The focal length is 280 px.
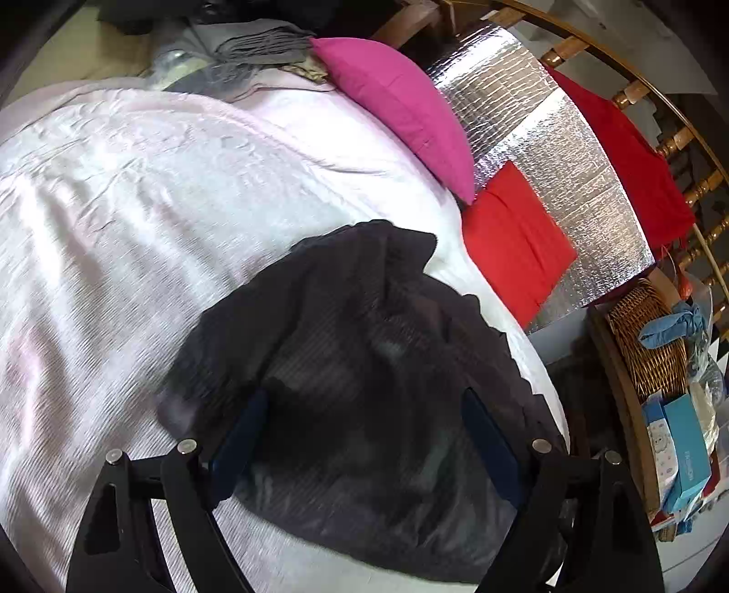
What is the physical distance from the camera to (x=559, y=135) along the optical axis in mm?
596

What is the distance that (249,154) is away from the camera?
26.9 cm

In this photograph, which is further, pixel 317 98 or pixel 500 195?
pixel 500 195

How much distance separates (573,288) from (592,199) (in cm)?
34.7

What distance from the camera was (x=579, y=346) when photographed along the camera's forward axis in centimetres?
95.7

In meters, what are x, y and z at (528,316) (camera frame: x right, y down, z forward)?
(0.500, 0.013, 0.743)

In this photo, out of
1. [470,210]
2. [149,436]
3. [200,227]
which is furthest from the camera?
[470,210]

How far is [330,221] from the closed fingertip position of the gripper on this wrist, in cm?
22.5

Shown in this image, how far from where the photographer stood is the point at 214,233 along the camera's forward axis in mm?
189

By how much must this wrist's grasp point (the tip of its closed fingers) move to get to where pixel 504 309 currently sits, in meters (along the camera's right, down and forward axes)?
(0.330, -0.042, 0.466)

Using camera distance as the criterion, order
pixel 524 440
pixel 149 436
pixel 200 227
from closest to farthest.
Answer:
pixel 524 440 → pixel 149 436 → pixel 200 227

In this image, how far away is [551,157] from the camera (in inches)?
25.76

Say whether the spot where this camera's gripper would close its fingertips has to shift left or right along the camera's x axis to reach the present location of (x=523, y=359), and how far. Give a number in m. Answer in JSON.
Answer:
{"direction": "right", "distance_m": 0.354}

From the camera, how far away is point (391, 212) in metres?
0.430

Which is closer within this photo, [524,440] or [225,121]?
[524,440]

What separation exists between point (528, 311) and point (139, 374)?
88.4cm

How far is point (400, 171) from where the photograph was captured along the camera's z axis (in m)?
0.434

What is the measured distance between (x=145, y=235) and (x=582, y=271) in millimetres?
1173

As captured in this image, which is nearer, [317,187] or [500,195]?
[317,187]

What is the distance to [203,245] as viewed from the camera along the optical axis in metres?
0.177

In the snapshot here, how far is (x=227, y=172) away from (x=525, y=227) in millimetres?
809

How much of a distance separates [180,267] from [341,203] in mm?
239

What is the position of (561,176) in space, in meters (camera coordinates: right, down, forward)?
(0.656, -0.449, 0.674)

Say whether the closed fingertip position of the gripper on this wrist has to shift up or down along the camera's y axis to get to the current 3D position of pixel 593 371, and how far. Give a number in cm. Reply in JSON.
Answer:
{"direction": "down", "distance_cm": 21.3}

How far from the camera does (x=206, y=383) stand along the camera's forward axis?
10.5 centimetres

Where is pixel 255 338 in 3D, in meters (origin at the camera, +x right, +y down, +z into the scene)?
(-0.051, 0.012, 0.126)

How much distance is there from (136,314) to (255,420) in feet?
0.336
